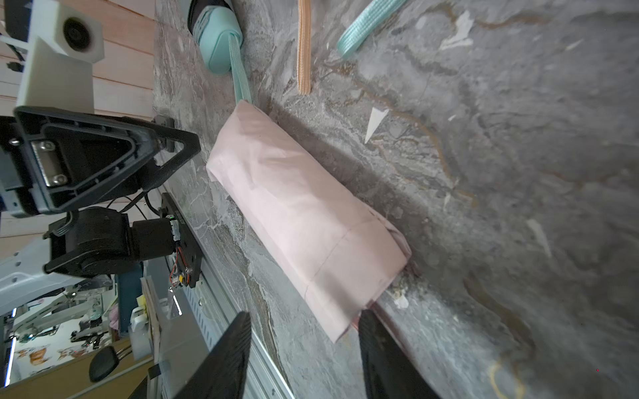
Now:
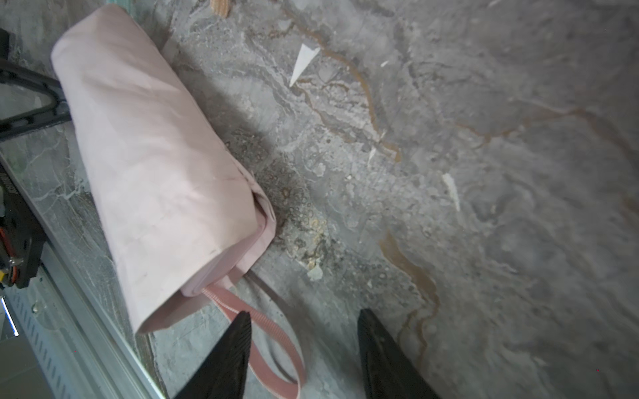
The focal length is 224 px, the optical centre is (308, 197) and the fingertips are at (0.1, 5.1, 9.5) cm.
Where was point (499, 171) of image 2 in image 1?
[599, 218]
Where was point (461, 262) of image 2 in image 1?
[559, 310]
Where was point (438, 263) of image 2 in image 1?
[531, 308]
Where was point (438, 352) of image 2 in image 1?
[538, 396]
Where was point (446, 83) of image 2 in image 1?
[521, 131]
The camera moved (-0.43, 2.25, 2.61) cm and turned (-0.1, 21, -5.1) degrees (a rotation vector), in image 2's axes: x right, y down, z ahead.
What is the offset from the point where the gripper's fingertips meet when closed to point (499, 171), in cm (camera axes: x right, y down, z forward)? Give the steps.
Same point in image 1: (599, 218)
Lens distortion: small
Corrected for the turn = (599, 218) rotated by (0.1, -21, 5.1) degrees = (443, 227)
Disparity in x = 443 − 499 = -56 px
Pixels from centre = 443 − 308 = 135 px
Depth = (focal length × move right − pixels from centre × move ahead) / disparity = (224 × (-0.43) − 135 × 2.61) / (-56) = (-96.32 − 352.35) / (-56) = -448.67 / (-56) = 8.0 cm
Right of the camera ≈ 6.9 cm
Down from the camera ≈ -0.8 cm
From the fingertips = (right, down, depth) − fingertips = (6.9, -0.8, 8.0) − (0.1, 5.1, 9.5) = (6.8, -5.9, -1.5) cm
Between the fingers? no
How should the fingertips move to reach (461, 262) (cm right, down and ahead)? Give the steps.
Same point in image 1: (559, 310)
Lens distortion: small
Corrected for the turn = (559, 310) rotated by (0.1, -21, 5.1) degrees = (416, 295)
Disparity in x = 416 − 461 = -45 px
Pixels from centre = 416 − 308 = 108 px
Depth = (focal length × move right − pixels from centre × move ahead) / disparity = (224 × (-0.43) − 108 × 2.61) / (-45) = (-96.32 − 281.88) / (-45) = -378.2 / (-45) = 8.4 cm
Right of the camera ≈ 5.8 cm
Down from the camera ≈ 2.3 cm
From the fingertips = (right, down, depth) − fingertips = (5.8, 2.3, 8.4) − (0.1, 5.1, 9.5) = (5.7, -2.8, -1.1) cm
Between the fingers? no
